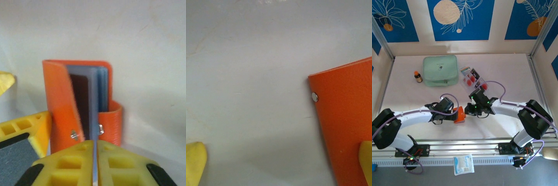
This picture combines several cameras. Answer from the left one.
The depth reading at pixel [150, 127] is 10.8 cm.
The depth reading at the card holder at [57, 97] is 13.3 cm.
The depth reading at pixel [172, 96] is 9.5 cm.
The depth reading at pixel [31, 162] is 11.7 cm.
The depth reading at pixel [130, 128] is 11.8 cm.
